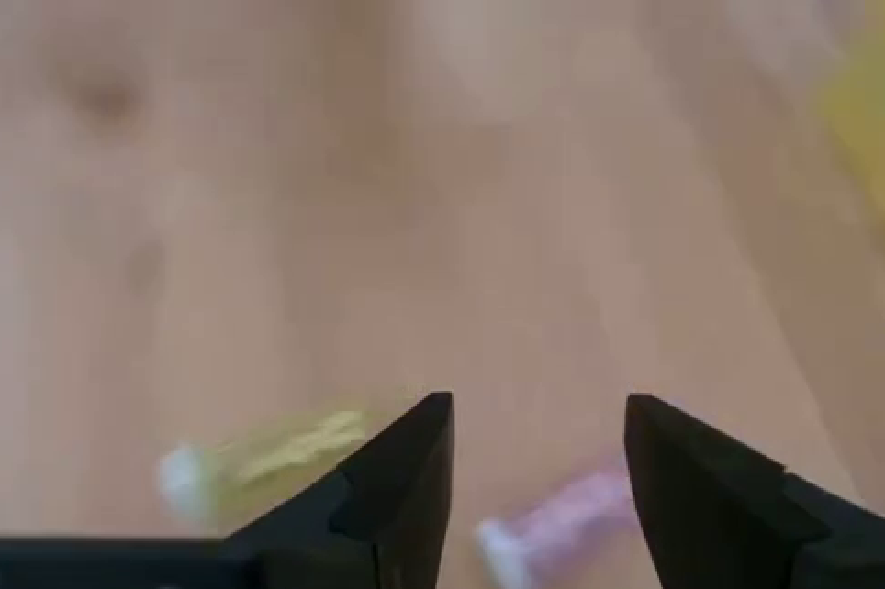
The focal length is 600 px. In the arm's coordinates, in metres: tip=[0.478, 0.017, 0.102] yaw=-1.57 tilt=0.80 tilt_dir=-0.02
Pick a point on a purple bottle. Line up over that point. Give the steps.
Purple bottle: pixel (559, 529)
Going straight down, the gripper lands at: (507, 516)
Gap right in the image: about 0.015 m
Gap up in the image: about -0.006 m
Image right, in the arm's axes = (cos(yaw), sin(yaw)) = (cos(-1.57), sin(-1.57)) = (0.001, -1.000)
Image up, in the arm's axes = (-sin(yaw), cos(yaw)) = (1.000, 0.001)
Move = gap right * image right + gap up * image up = 0.015 * (0.001, -1.000) + (-0.006) * (1.000, 0.001) = (-0.006, -0.015) m
New position = tip + move = (0.478, 0.017) + (-0.006, -0.015) = (0.472, 0.002) m
Distance to move = sqrt((-0.006)^2 + (-0.015)^2) = 0.016 m
Lined up already (within 0.02 m)? 0.016 < 0.02, so yes
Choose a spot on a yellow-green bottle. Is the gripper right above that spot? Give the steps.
Yellow-green bottle: pixel (263, 457)
Going straight down, the gripper lands at: (507, 516)
Gap right in the image: about -0.086 m
Gap up in the image: about 0.019 m
Image right, in the arm's axes = (cos(yaw), sin(yaw)) = (cos(-1.57), sin(-1.57)) = (0.001, -1.000)
Image up, in the arm's axes = (-sin(yaw), cos(yaw)) = (1.000, 0.001)
Move = gap right * image right + gap up * image up = -0.086 * (0.001, -1.000) + 0.019 * (1.000, 0.001) = (0.019, 0.086) m
New position = tip + move = (0.478, 0.017) + (0.019, 0.086) = (0.497, 0.103) m
Distance to move = sqrt(0.019^2 + 0.086^2) = 0.088 m
Lined up (within 0.02 m)? 0.088 >= 0.02, so no
